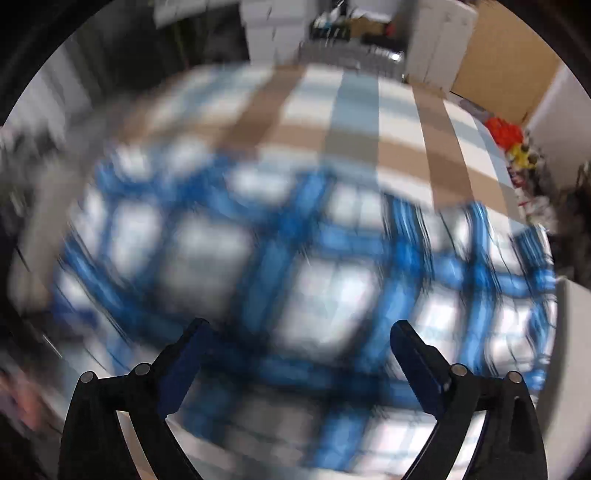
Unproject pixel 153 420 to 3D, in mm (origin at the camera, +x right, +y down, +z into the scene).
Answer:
(-40, 46, 39)

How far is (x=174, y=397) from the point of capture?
62 mm

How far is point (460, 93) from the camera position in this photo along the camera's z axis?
0.981 metres

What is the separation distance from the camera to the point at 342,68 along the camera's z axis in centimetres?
69.5

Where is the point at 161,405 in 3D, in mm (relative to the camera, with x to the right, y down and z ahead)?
(-44, 49, 50)

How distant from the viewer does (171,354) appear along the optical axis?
72 millimetres

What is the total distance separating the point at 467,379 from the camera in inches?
2.15

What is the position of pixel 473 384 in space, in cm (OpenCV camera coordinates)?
(6.0, 4.6, 5.1)

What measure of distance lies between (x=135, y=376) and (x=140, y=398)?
0.042 feet

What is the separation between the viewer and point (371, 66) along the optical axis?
0.647m

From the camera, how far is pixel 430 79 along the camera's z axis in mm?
714

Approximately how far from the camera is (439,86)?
2.382ft

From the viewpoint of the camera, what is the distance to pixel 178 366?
69 millimetres
